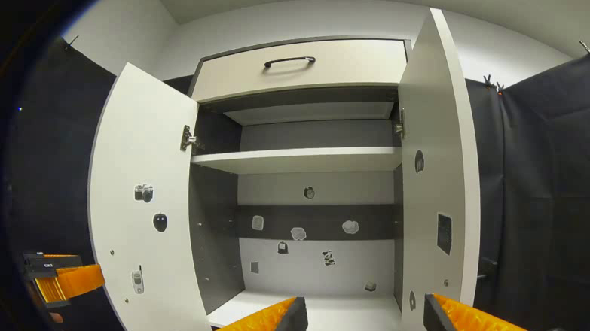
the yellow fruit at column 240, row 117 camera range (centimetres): not found
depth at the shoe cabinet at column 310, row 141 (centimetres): 77.2
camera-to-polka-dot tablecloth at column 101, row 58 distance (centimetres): not in the image
